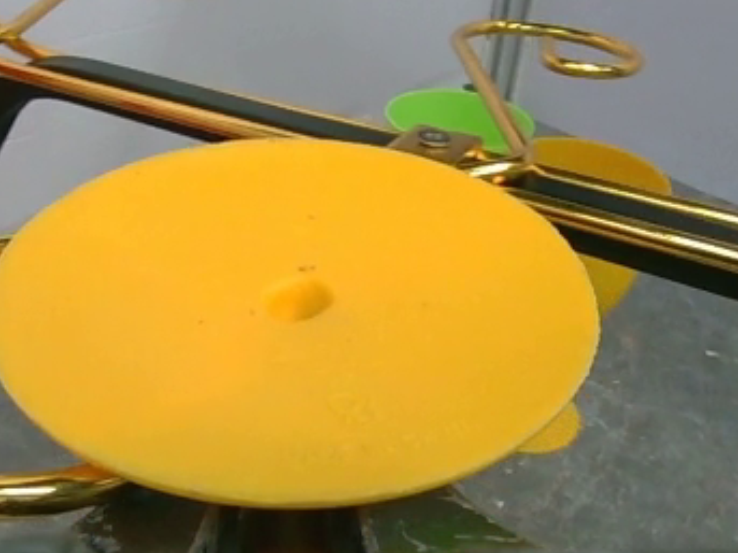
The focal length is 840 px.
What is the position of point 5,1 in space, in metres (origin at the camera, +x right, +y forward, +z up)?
(-0.233, 0.519, 0.177)

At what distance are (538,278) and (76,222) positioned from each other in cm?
6.0

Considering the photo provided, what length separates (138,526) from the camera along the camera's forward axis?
80 mm

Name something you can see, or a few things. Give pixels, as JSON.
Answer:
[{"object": "orange wine glass", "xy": [293, 317]}]

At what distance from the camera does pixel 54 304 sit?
0.10 metres

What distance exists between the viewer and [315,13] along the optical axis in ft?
2.39

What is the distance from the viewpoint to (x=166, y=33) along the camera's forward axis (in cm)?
61.9

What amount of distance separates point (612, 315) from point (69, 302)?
22.59 inches

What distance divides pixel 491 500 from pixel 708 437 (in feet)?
0.51

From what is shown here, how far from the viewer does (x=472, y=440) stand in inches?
3.36

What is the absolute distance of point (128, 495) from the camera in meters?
0.09

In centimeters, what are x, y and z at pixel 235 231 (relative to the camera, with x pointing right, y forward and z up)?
(-1.8, 11.1, 0.6)

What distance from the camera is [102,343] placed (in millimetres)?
92

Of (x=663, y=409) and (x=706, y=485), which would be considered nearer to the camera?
(x=706, y=485)

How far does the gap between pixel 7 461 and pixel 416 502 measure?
1.392 feet

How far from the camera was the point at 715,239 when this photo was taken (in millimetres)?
158

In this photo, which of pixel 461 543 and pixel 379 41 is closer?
pixel 461 543

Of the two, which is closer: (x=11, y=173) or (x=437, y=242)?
(x=437, y=242)
